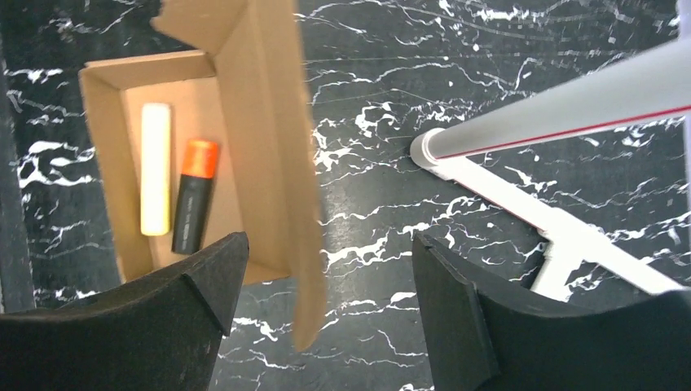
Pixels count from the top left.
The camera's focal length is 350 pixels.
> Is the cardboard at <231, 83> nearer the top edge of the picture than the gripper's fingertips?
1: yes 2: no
1: yes
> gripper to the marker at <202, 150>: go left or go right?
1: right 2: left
2: left
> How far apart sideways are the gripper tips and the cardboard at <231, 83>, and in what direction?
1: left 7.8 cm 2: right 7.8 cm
1: left 7.8 cm
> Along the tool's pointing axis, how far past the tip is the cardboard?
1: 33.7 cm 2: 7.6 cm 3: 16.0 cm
3: 16.0 cm
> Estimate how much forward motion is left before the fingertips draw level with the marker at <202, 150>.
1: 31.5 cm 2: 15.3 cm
2: 15.3 cm
